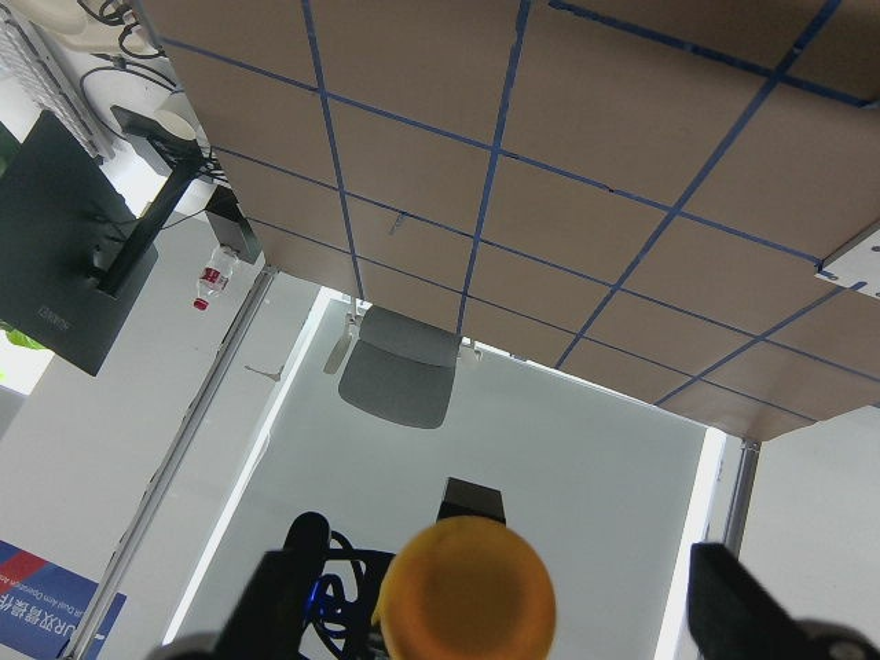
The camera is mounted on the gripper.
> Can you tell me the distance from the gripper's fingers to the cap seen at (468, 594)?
2.5 centimetres
